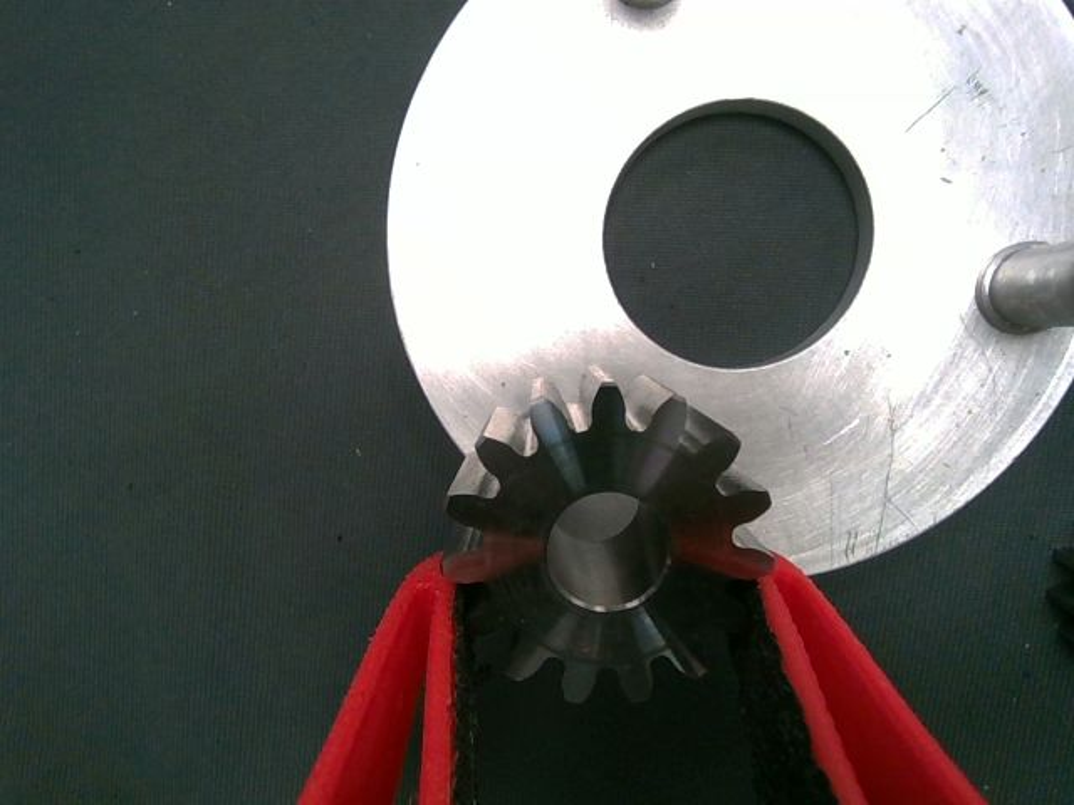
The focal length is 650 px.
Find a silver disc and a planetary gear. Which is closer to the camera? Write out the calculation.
Silver disc: at (485, 252), depth ~ 13.2 cm
Planetary gear: at (606, 552), depth ~ 9.0 cm
Compare the depths: 9.0 < 13.2
Answer: planetary gear
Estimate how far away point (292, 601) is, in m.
0.150
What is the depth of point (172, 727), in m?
0.155
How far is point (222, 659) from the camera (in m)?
0.153
